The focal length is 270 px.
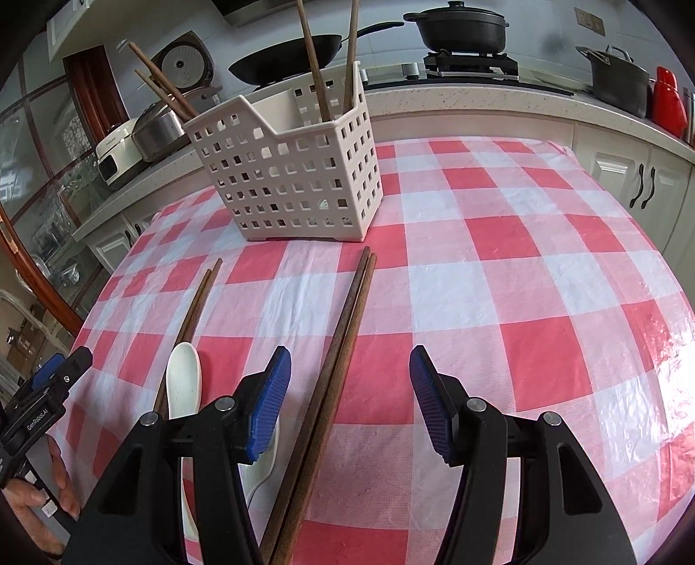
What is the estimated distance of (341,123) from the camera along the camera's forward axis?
0.159 m

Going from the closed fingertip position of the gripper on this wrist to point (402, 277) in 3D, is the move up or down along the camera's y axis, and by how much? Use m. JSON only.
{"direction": "up", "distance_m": 0.044}

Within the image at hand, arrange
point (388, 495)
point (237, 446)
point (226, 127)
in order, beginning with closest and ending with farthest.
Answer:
1. point (237, 446)
2. point (388, 495)
3. point (226, 127)

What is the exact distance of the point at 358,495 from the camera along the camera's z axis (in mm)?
104

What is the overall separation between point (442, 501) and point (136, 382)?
260 mm

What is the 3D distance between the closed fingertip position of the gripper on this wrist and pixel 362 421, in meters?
0.036

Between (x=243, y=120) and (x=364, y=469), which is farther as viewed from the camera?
(x=243, y=120)

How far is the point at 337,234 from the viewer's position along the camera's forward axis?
23.2 centimetres

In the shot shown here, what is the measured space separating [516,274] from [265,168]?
8.34 inches

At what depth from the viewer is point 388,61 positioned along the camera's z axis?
26.71 inches

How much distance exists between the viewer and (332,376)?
0.493 feet

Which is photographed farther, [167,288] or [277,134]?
[167,288]

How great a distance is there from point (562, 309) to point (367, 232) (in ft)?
0.575

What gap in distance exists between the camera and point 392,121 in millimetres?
370

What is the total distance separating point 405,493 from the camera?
0.326 ft

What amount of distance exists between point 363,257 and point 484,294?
99 millimetres

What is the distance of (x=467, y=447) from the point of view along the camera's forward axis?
63 mm

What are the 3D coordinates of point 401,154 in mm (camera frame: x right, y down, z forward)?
(77, -194, 355)

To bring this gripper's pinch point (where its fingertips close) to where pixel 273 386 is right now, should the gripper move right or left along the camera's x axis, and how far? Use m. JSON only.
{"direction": "left", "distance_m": 0.029}

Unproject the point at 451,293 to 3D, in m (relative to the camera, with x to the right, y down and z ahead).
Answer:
(0.070, 0.004, 0.174)

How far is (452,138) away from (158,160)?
0.841 m

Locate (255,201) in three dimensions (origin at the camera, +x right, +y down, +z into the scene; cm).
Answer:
(-8.7, -8.0, 22.9)

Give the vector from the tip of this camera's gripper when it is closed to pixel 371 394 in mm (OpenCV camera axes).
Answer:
(11, 23, 11)

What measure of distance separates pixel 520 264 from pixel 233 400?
0.203 metres

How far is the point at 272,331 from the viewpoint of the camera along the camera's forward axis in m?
0.186

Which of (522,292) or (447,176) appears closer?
(522,292)

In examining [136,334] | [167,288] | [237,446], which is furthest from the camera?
[167,288]
